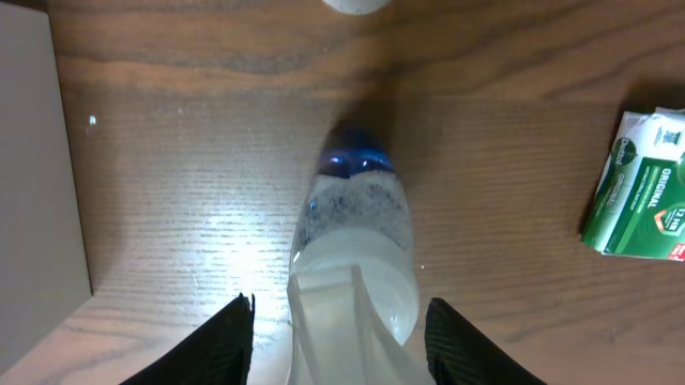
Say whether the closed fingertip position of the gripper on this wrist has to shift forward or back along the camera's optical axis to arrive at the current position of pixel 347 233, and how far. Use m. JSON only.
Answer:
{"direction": "forward", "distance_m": 0.026}

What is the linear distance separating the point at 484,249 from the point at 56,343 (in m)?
0.329

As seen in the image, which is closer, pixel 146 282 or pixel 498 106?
pixel 498 106

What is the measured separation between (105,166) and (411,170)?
7.74 inches

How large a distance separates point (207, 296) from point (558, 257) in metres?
0.251

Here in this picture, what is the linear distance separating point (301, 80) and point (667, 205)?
0.223 m

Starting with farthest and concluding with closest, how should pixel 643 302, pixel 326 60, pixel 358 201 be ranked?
1. pixel 643 302
2. pixel 326 60
3. pixel 358 201

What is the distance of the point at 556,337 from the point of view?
262mm

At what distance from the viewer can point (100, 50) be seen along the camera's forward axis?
7.86 inches

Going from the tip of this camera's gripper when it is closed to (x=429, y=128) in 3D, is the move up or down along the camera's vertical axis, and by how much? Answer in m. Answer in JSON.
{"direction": "up", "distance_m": 0.073}

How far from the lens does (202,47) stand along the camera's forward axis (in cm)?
19.9

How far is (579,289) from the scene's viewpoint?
9.79 inches

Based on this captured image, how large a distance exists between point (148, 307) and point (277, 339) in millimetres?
99

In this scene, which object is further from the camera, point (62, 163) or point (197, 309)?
point (197, 309)

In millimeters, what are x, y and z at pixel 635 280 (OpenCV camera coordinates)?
(212, 64, 246)

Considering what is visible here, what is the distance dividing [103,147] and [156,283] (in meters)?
0.102

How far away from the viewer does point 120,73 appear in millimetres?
204

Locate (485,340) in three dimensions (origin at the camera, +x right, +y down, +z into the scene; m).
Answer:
(0.030, 0.030, 0.070)

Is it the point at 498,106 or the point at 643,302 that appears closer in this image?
the point at 498,106

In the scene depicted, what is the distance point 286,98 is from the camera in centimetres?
20.8

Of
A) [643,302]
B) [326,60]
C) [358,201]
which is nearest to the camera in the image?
[358,201]

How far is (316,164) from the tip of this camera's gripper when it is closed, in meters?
0.137

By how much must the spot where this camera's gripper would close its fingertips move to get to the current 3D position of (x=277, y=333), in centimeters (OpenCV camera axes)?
(-4.6, 7.3, 16.7)

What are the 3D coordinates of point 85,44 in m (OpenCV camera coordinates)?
(-0.147, -0.085, 0.198)

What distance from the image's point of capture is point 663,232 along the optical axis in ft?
0.667

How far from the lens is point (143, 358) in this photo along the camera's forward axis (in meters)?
0.270

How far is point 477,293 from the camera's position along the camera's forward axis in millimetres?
250
